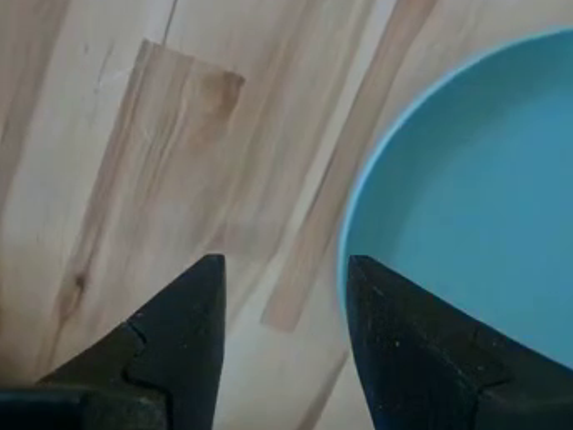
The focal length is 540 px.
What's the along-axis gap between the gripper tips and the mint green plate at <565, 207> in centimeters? 11.6 cm
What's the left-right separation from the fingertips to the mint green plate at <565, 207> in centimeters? Right: 12.7 cm
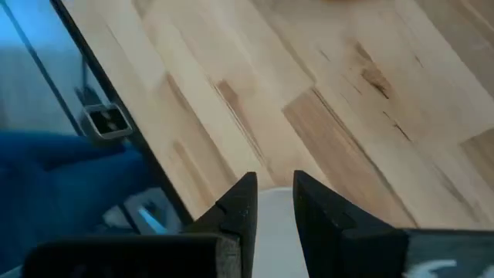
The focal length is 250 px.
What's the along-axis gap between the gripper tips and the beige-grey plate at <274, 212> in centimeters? 13.0 cm
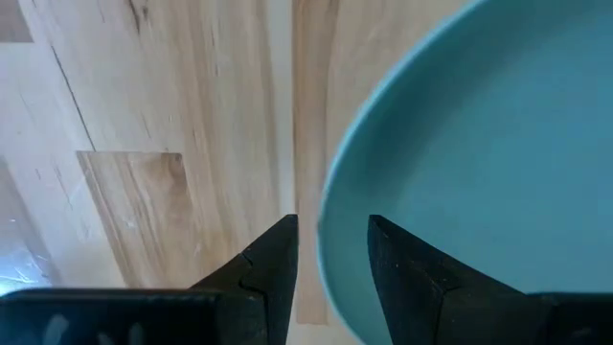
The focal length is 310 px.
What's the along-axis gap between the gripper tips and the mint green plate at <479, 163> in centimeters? 1.7 cm
